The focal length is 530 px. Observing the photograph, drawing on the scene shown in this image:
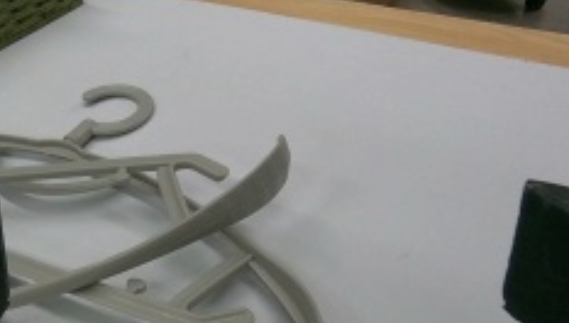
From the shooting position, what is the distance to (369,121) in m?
0.367

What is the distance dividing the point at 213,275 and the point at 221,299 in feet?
0.040

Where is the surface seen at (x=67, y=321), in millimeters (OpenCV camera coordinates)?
(-106, 78, 244)

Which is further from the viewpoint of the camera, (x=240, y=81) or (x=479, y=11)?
(x=479, y=11)

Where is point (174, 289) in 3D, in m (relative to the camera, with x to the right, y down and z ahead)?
(-0.055, 0.064, 0.260)

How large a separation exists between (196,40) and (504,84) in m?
0.246

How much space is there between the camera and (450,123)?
0.362m

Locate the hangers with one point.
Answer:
(57, 167)

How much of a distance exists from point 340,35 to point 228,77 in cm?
10.9

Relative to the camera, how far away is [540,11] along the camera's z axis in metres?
1.718

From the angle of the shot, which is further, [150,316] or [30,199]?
[30,199]

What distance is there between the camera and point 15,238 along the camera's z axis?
28.6 centimetres

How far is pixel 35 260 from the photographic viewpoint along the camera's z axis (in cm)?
27.3

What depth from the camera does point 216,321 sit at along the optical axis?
228 mm

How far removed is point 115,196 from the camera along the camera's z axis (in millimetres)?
312

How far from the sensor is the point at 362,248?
28.1 centimetres

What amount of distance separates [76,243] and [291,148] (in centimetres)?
14.6
